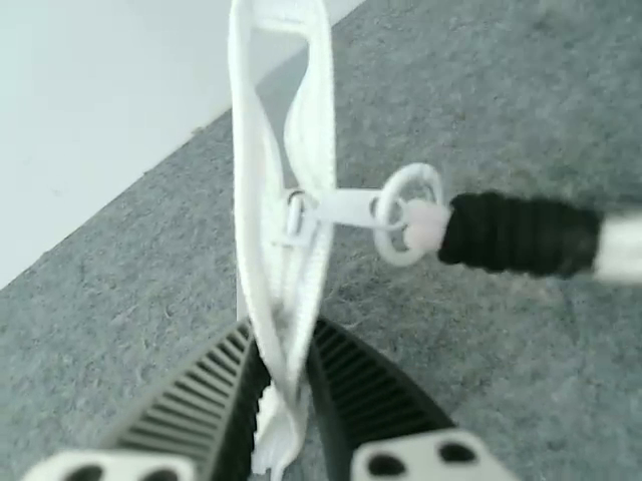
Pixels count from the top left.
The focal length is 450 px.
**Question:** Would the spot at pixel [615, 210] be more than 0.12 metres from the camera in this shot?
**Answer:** Yes

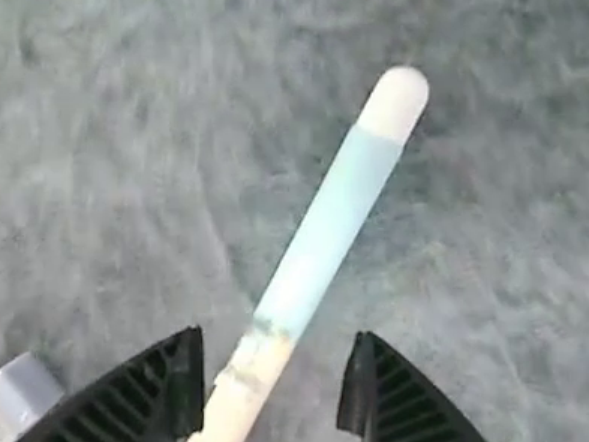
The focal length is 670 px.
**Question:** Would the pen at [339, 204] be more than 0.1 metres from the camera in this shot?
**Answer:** Yes

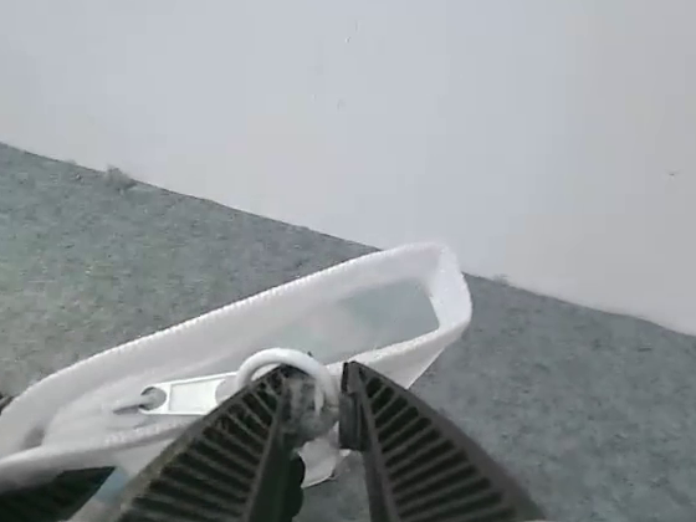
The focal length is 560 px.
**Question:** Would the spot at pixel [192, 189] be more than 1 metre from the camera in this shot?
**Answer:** No

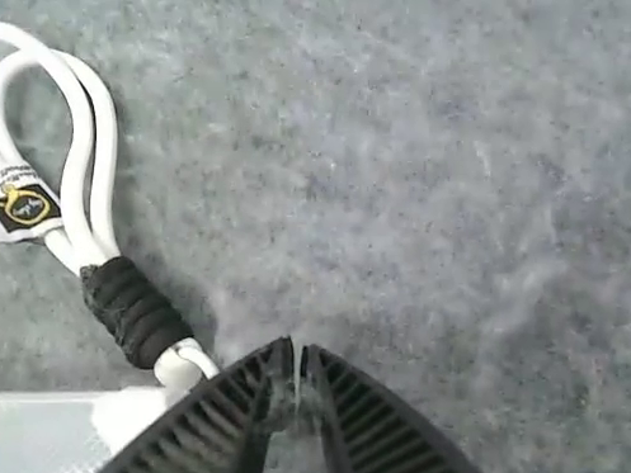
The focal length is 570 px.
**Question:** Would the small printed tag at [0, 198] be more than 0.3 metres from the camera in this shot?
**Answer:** No

